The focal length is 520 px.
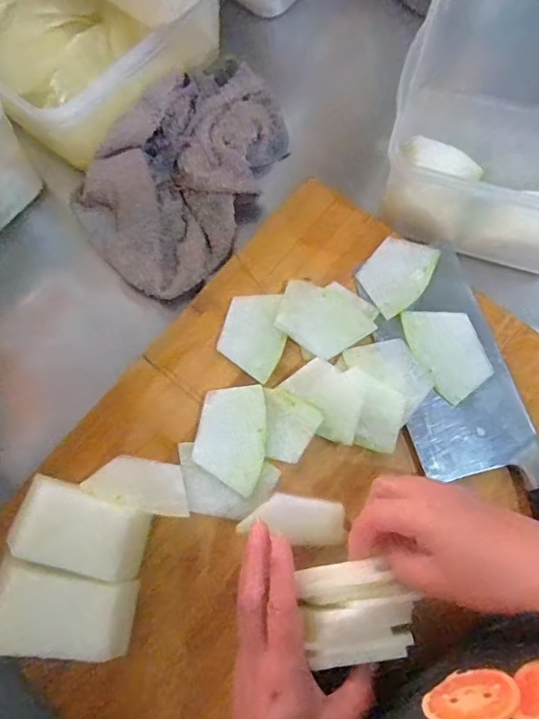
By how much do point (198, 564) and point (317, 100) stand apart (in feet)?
1.478

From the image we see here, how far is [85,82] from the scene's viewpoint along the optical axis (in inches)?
17.07

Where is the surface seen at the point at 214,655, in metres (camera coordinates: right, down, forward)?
(-0.038, 0.206, 0.359)

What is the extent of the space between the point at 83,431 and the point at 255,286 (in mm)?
177

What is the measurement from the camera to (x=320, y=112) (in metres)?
0.526

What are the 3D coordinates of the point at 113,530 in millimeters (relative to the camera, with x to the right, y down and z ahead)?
(-100, 109, 331)

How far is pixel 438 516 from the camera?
0.302 metres

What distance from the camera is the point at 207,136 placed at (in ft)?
1.471

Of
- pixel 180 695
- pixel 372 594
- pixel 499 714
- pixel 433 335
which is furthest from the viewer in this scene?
pixel 433 335

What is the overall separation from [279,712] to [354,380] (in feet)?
0.718

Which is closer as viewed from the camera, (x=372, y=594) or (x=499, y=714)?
(x=499, y=714)

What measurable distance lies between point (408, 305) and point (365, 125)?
0.221 meters

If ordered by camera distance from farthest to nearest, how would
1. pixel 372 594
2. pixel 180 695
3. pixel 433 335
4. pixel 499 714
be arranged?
pixel 433 335 → pixel 180 695 → pixel 372 594 → pixel 499 714

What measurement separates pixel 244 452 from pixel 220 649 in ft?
0.447

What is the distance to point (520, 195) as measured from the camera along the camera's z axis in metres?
0.408

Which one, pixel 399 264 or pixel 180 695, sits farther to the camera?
pixel 399 264

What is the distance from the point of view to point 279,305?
0.419 m

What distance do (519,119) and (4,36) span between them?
1.518ft

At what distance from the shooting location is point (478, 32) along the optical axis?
0.479 m

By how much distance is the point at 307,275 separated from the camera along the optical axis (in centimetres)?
43.0

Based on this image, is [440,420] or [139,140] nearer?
[440,420]

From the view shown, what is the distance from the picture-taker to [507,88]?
1.609ft

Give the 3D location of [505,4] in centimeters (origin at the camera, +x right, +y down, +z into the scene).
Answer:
(21.3, -32.0, 46.4)
